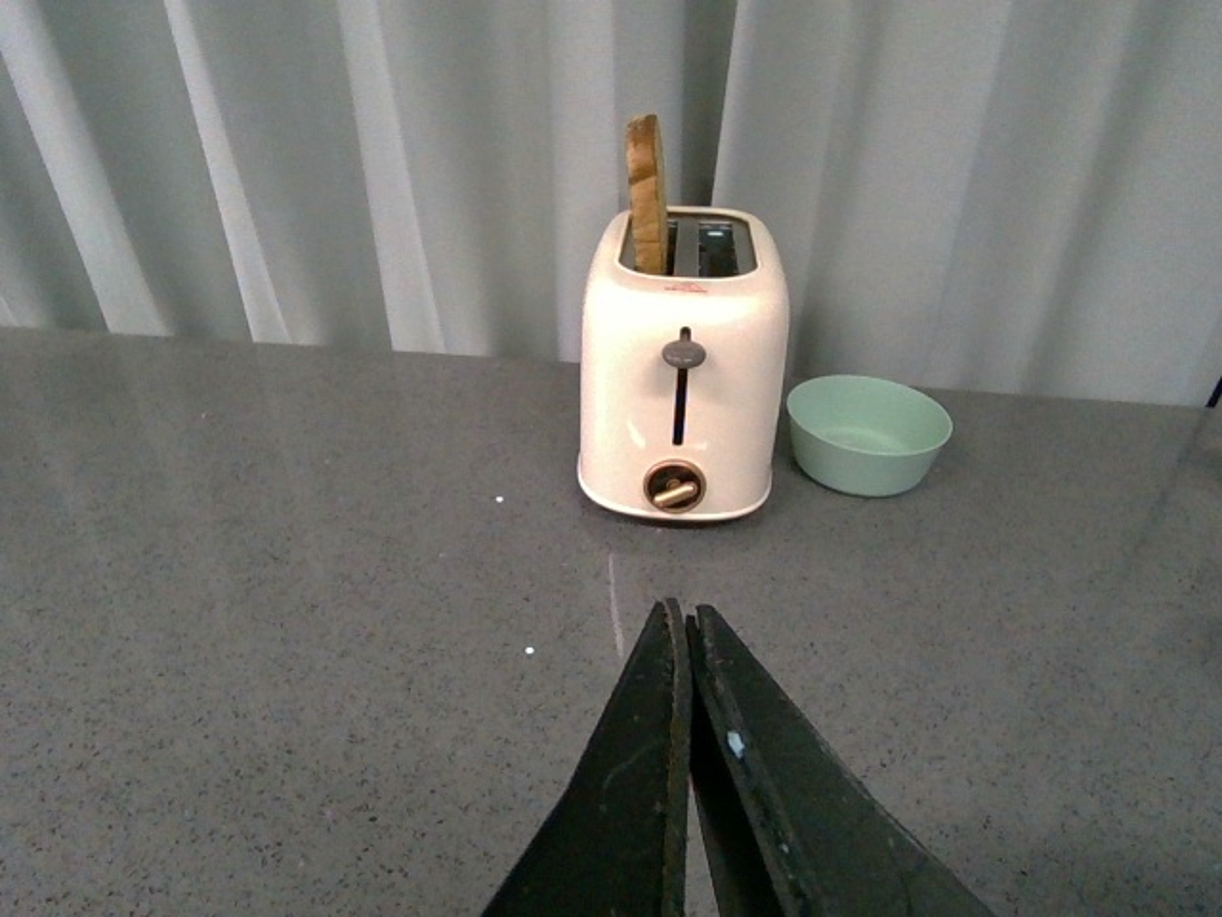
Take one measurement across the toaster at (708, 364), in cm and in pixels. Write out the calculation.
True span ≈ 12.3 cm
Edges: (581, 359), (783, 367)
Span in the image = √((783 - 581)² + (367 - 359)²) = 202 px
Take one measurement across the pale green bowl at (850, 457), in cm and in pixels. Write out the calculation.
True span ≈ 11.3 cm
Edges: (790, 429), (944, 443)
Span in the image = √((944 - 790)² + (443 - 429)²) = 155 px
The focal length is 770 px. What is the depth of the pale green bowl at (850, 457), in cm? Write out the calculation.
Depth = focal length · true span / span in the image = 770 · 11.3 / 155 = 56.1 cm
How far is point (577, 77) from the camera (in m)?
0.59
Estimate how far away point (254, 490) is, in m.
0.56
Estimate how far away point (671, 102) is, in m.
0.60
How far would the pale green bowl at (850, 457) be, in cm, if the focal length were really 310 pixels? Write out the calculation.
Depth = focal length · true span / span in the image = 310 · 11.3 / 155 = 22.6 cm
